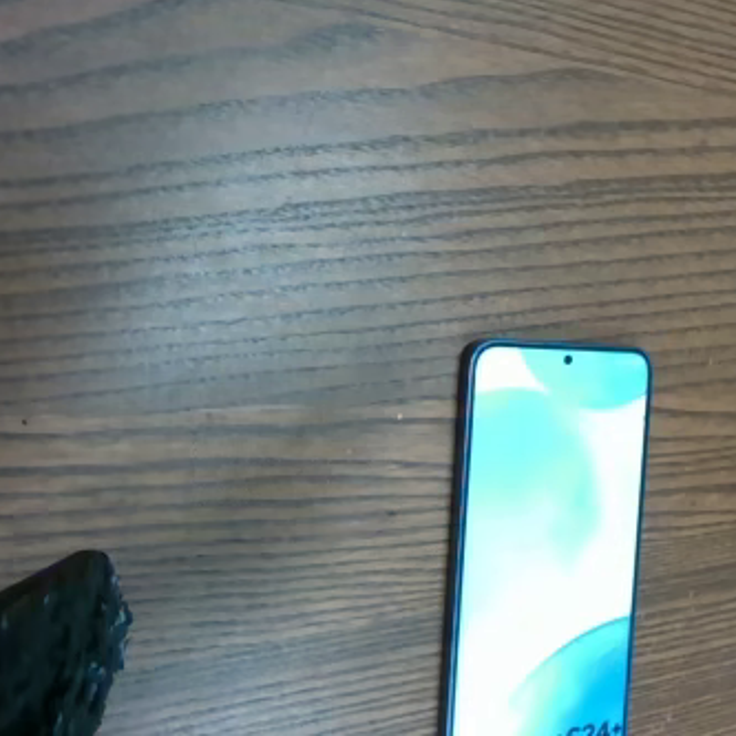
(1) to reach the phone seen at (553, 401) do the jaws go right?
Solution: yes
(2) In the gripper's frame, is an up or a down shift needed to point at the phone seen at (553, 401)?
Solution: down
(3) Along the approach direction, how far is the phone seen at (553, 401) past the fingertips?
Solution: 14.5 centimeters
